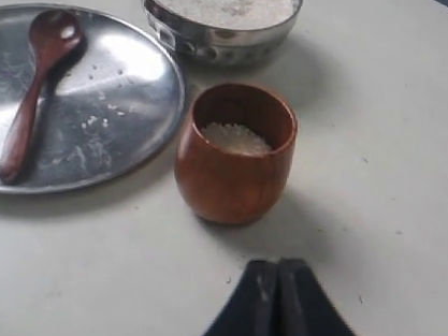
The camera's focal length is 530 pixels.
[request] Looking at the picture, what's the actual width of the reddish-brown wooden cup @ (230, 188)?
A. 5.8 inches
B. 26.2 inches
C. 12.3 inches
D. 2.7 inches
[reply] D. 2.7 inches
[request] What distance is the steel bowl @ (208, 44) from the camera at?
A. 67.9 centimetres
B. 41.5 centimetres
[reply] B. 41.5 centimetres
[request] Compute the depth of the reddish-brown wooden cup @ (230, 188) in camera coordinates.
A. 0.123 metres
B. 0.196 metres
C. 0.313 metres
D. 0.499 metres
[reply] C. 0.313 metres
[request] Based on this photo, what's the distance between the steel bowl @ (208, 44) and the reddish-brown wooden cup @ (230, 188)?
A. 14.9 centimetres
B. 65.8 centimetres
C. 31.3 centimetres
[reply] A. 14.9 centimetres
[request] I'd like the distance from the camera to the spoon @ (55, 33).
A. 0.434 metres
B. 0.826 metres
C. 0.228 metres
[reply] A. 0.434 metres
